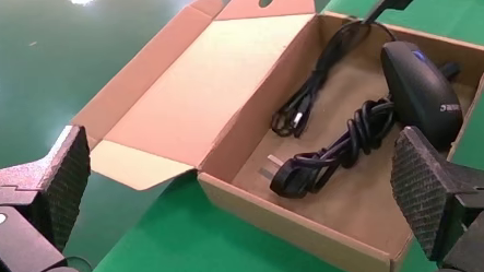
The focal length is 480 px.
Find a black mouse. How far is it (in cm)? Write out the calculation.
Location: (418, 90)
Edges: (394, 103), (450, 84)
Span in the image = √((450 - 394)² + (103 - 84)²) = 59 px
Real span ≈ 4.9 cm
Distance from the camera = focal length · real span / span in the image = 480 · 4.9 / 59 = 39.9 cm
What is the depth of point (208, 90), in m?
0.540
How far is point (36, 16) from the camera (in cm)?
223.9
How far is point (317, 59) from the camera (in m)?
0.531
